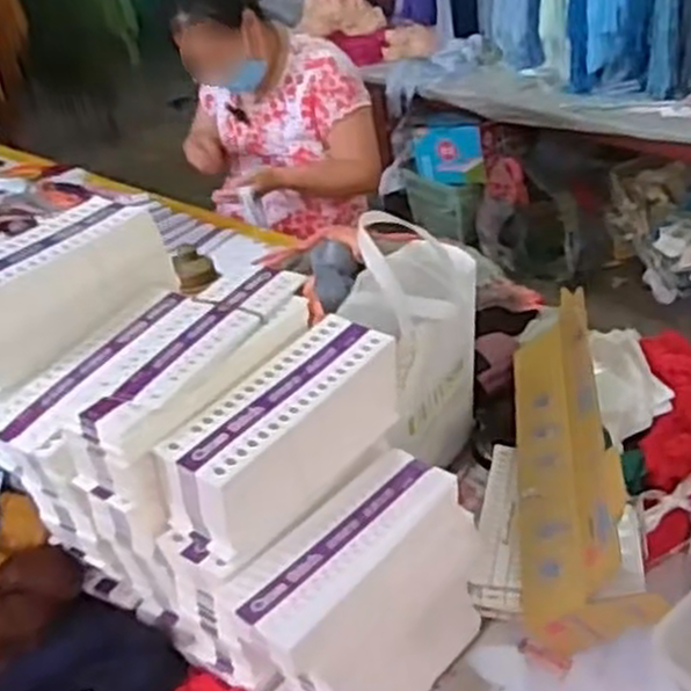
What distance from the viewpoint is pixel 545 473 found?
1104 millimetres

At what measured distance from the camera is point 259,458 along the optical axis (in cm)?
82.1

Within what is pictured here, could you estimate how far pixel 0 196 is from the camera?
222.8 centimetres

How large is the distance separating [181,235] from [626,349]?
1035 millimetres

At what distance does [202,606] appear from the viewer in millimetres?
899

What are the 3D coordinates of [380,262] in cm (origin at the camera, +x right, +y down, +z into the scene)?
(4.5, -9.0, 104.5)

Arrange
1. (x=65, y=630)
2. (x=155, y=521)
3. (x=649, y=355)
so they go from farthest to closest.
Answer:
(x=649, y=355)
(x=65, y=630)
(x=155, y=521)

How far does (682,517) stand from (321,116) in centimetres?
133.5

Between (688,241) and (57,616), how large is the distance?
227.4cm

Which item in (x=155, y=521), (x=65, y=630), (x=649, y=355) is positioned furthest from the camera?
(x=649, y=355)

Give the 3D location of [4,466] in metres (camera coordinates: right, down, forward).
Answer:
(-0.365, 0.138, 1.062)

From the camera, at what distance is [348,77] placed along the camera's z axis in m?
2.09

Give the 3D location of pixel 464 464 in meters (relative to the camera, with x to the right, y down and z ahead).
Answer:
(0.171, 0.170, 1.266)

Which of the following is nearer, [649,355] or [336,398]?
[336,398]

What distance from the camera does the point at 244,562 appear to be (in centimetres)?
84.8

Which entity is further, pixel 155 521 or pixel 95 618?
pixel 95 618

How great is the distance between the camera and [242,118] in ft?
7.17

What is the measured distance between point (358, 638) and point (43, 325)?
458 millimetres

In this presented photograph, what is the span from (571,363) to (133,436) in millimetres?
633

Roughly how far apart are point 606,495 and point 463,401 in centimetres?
32.6

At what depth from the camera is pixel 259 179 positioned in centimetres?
206.0

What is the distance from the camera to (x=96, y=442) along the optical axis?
84.0 cm
